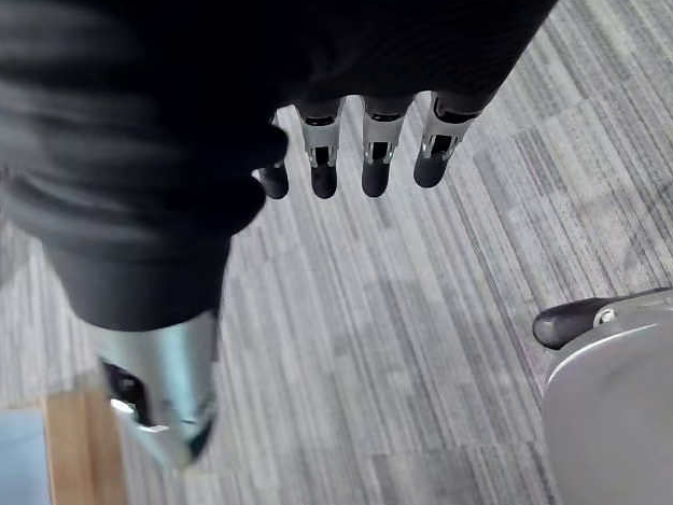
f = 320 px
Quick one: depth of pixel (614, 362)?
It's about 24.9 centimetres away.
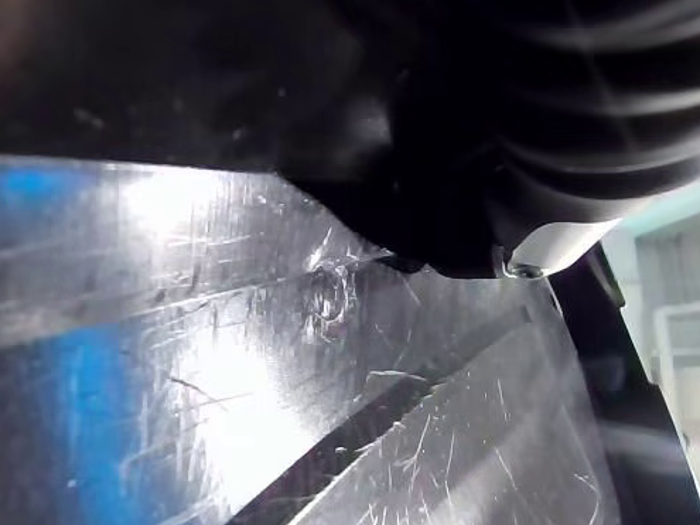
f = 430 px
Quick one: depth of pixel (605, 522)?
It's about 14.1 centimetres away.
